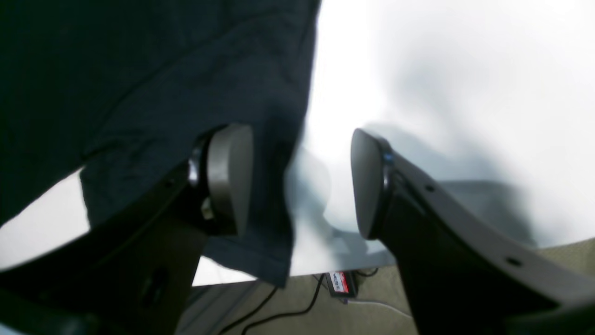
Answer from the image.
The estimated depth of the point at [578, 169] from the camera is 11.1 centimeters.
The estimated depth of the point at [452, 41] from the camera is 11.9 centimeters.
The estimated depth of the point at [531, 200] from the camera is 11.9 centimeters.
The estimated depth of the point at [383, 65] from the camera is 13.0 centimeters.
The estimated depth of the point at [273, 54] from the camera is 14.7 centimeters.
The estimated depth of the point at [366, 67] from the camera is 13.3 centimeters.
